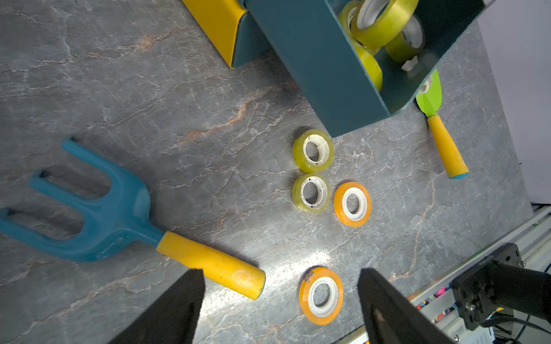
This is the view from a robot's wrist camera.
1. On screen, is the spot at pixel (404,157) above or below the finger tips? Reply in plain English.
In the picture, the spot at pixel (404,157) is above the finger tips.
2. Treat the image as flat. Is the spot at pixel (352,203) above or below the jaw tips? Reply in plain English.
In the image, the spot at pixel (352,203) is above the jaw tips.
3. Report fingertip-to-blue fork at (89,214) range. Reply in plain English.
The blue fork at (89,214) is located 6.2 inches from the end effector's fingertips.
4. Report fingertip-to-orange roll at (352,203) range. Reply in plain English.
The orange roll at (352,203) is located 7.5 inches from the end effector's fingertips.
